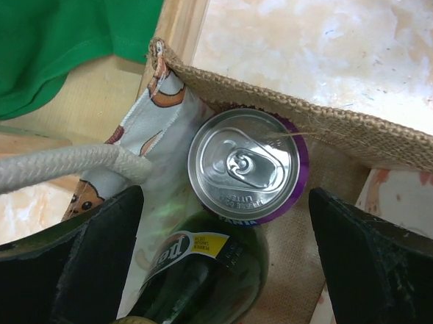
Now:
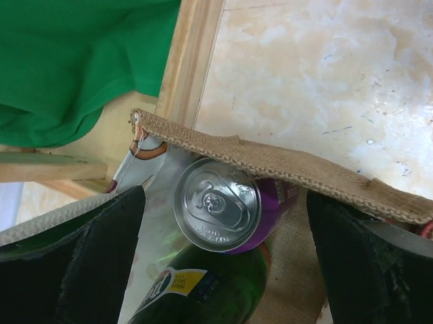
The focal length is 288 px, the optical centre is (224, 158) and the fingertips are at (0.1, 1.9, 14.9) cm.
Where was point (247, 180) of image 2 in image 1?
[282, 137]
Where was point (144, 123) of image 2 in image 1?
[168, 57]
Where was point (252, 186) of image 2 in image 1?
[288, 143]
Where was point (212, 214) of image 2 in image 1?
[237, 175]
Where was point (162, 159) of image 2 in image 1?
[176, 112]
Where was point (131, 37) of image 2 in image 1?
out of view
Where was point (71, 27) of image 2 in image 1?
out of view
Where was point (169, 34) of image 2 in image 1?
out of view
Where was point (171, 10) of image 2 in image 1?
out of view
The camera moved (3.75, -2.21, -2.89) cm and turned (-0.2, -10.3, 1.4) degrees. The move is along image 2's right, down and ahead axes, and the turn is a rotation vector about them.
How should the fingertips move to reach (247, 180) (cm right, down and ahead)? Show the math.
Match in image 1: (282, 137)
Lens distortion: small
With the camera's turn undone = (282, 137) rotated by (0.2, 10.3, -1.4) degrees = (338, 133)
Parallax in x = 338 - 247 = 91 px
Pixels from centre = 338 - 224 = 114 px
Depth = (focal length · move right - pixels from centre · move ahead) / parallax = (288 · 3.75 - 114 · (-2.89)) / 91 = (1080 - (-329.46)) / 91 = 1409.46 / 91 = 15.5 cm
Right of the camera = (x - centre x) · depth / focal length = (247 - 224) · 15.5 / 288 = 1.2 cm
Down from the camera = (y - centre y) · depth / focal length = (180 - 158) · 15.5 / 288 = 1.2 cm
Offset = (right, down, depth) - fingertips = (1.2, 1.2, 15.5) - (0.1, 1.9, 14.9) = (1.1, -0.7, 0.6) cm
Between the fingers? maybe
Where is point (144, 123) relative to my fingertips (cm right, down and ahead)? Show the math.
Match in image 1: (168, 57)
Lens distortion: small
With the camera's turn undone = (168, 57) rotated by (0.2, 10.3, -1.4) degrees = (218, 59)
Parallax in x = 218 - 144 = 74 px
Pixels from centre = 218 - 224 = -6 px
Depth = (focal length · move right - pixels from centre · move ahead) / parallax = (288 · 3.75 - (-6) · (-2.89)) / 74 = (1080 - 17.34) / 74 = 1062.66 / 74 = 14.4 cm
Right of the camera = (x - centre x) · depth / focal length = (144 - 224) · 14.4 / 288 = -4.0 cm
Down from the camera = (y - centre y) · depth / focal length = (123 - 158) · 14.4 / 288 = -1.8 cm
Offset = (right, down, depth) - fingertips = (-4.0, -1.8, 14.4) - (0.1, 1.9, 14.9) = (-4.1, -3.7, -0.5) cm
Between the fingers? no
